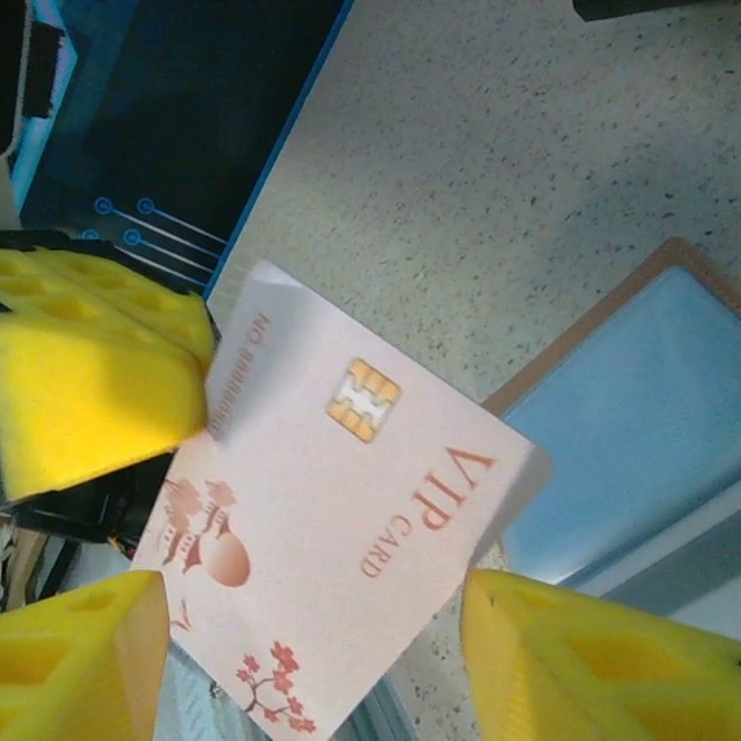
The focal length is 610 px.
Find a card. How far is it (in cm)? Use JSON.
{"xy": [345, 485], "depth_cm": 9.7}
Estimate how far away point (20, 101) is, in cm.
14.8
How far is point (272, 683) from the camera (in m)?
0.12
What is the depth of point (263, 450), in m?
0.10
